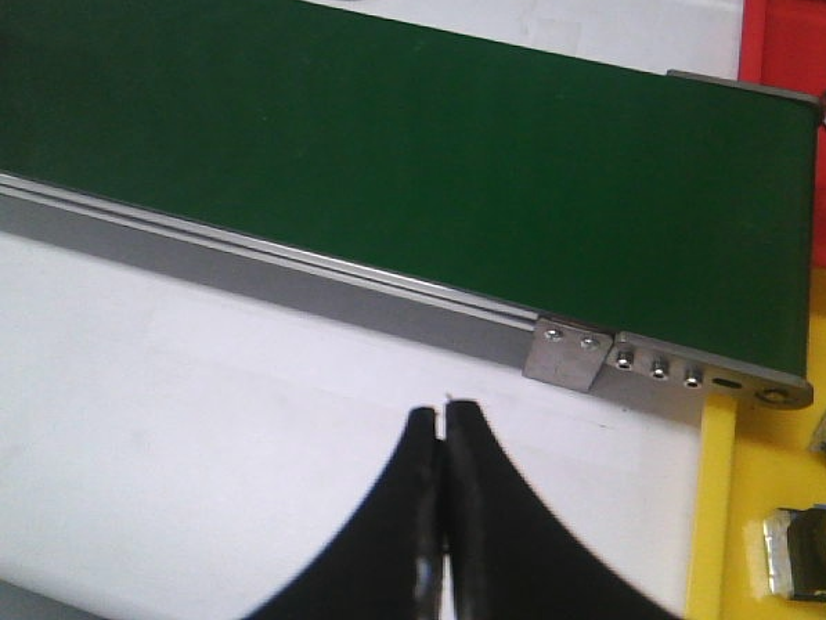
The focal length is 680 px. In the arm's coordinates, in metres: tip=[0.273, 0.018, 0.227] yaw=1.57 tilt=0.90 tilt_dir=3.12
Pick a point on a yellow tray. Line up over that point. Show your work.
Yellow tray: at (747, 508)
Where the gripper would land: (450, 579)
Gap right in the picture ≈ 0.139 m
Gap up in the picture ≈ 0.036 m
Picture right, in the arm's axes = (cos(yaw), sin(yaw)) = (cos(1.57), sin(1.57)) = (0.001, 1.000)
Picture up, in the arm's axes = (-sin(yaw), cos(yaw)) = (-1.000, 0.001)
Move = gap right × picture right + gap up × picture up = 0.139 × (0.001, 1.000) + 0.036 × (-1.000, 0.001) = (-0.036, 0.139) m
Goal = tip + move = (0.273, 0.018) + (-0.036, 0.139) = (0.237, 0.157) m
Length of the move = √((-0.036)² + 0.139²) = 0.144 m
Lined up before the move (within 0.02 m)? 0.144 ≥ 0.02, so no
